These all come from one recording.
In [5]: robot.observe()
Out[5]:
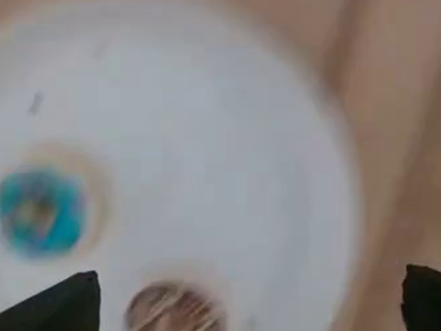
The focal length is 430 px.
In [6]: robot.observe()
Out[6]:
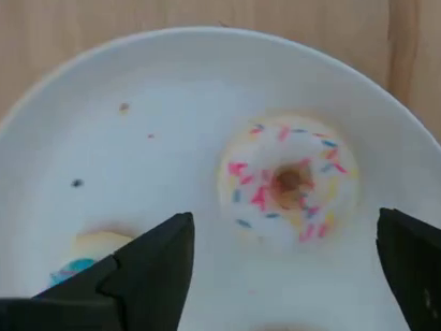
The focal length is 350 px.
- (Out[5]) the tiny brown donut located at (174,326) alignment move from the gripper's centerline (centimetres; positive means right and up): -2.7, -7.1
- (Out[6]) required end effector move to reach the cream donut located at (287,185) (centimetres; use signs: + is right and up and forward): +0.4, +0.2, +2.1
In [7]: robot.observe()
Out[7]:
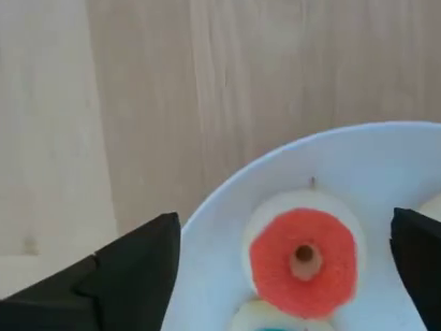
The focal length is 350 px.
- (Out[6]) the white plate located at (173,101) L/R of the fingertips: left
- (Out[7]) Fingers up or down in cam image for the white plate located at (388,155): up
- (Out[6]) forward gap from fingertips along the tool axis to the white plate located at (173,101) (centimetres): 3.2
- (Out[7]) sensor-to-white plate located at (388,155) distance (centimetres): 13.5
